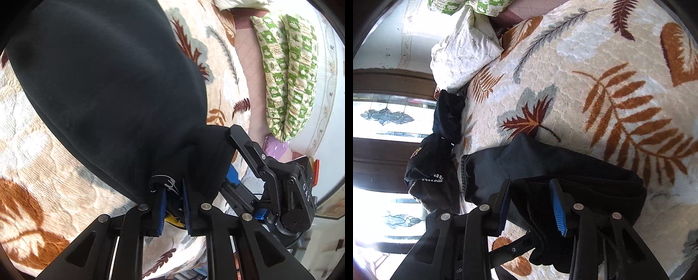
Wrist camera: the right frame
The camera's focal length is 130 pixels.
[request] Who's farther from the camera here, the pants at x=547, y=164 or the white patterned pillow at x=463, y=47? Reply in plain English.
[reply] As for the pants at x=547, y=164 and the white patterned pillow at x=463, y=47, the farther away is the white patterned pillow.
[request] Please tell me the depth of the spot at x=563, y=207 as seen from the camera. Reply in plain English.
[reply] The camera sees the spot at x=563, y=207 at a depth of 81 mm.
[request] For the spot at x=634, y=181 and the spot at x=619, y=140, whose distance to the camera is larger? Reply in plain English.
[reply] Between the spot at x=634, y=181 and the spot at x=619, y=140, the object deeper in the scene is the spot at x=619, y=140.
[request] Which one is more in the foreground, the spot at x=524, y=122 or the spot at x=525, y=191? Reply in plain English.
[reply] Between the spot at x=524, y=122 and the spot at x=525, y=191, the one that comes first in depth is the spot at x=525, y=191.
[request] What's the range from the camera to the spot at x=528, y=101? Reply in plain English.
[reply] The distance from the camera to the spot at x=528, y=101 is 227 mm.
[request] Estimate how far from the lens the spot at x=508, y=112 is. Reply in plain English.
[reply] Seen from the camera, the spot at x=508, y=112 lies at a depth of 265 mm.
